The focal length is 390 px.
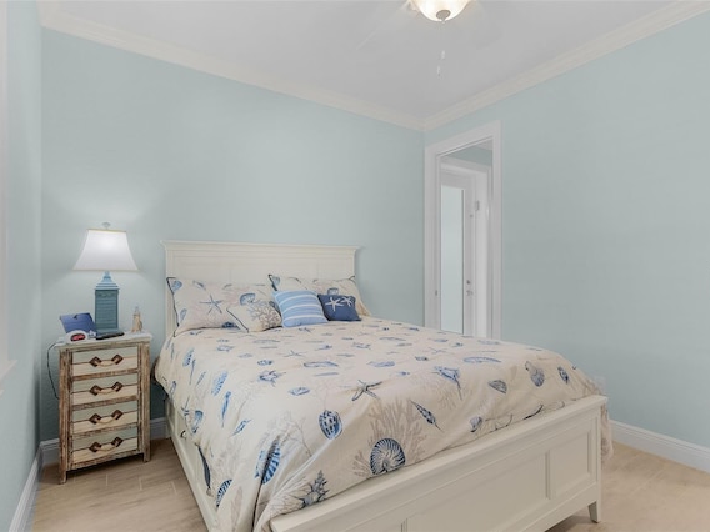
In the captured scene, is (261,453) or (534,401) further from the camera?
(534,401)

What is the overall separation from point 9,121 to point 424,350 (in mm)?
1923

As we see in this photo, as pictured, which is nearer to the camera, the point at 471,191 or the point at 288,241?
the point at 288,241

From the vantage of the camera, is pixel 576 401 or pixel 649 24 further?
pixel 649 24

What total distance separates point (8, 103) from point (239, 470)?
62.2 inches

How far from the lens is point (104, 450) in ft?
7.12

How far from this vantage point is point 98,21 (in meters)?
2.49

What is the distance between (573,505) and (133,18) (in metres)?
3.56

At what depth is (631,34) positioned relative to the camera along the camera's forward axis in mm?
2533

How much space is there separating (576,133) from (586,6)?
0.81m

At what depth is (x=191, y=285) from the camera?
264 cm

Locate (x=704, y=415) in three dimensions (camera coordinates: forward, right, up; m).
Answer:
(2.23, 2.00, -0.85)

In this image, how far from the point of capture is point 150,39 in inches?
105

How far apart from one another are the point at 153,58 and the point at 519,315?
3.37 m

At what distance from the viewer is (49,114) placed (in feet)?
7.83

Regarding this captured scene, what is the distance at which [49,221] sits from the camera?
2.39 m

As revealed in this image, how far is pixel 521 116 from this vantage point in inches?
127

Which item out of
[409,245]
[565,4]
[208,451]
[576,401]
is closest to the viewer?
[208,451]

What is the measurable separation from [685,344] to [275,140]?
315 cm

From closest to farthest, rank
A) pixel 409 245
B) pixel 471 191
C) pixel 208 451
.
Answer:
1. pixel 208 451
2. pixel 409 245
3. pixel 471 191

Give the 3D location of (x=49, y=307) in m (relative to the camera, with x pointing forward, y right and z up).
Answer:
(2.40, -1.86, -0.26)

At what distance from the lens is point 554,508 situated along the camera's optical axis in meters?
1.59

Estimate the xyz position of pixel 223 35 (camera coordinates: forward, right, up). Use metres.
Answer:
(2.65, -0.89, 1.56)
